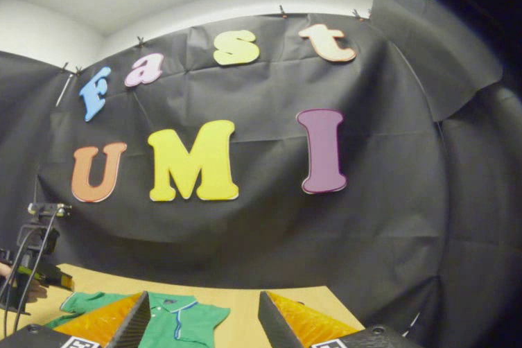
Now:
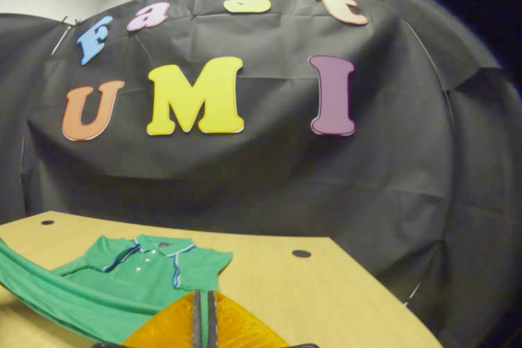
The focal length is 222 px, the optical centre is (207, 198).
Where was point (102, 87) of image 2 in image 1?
[107, 149]
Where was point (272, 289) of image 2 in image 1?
[261, 344]
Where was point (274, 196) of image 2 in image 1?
[271, 255]
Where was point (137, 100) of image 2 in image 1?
[139, 165]
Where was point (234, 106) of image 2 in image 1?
[229, 173]
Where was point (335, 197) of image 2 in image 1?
[330, 251]
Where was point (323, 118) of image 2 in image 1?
[313, 177]
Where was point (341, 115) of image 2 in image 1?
[331, 171]
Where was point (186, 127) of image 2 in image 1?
[185, 195]
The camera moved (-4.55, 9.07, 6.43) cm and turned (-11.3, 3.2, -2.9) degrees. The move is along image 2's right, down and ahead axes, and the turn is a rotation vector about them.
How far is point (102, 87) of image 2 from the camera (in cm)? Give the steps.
Match in image 1: (107, 149)
Lens distortion: too large to triangulate
Depth by eye ≈ 78.3 cm
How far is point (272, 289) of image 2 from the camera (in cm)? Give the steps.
Match in image 1: (261, 344)
Lens distortion: too large to triangulate
Depth by eye ≈ 38.7 cm
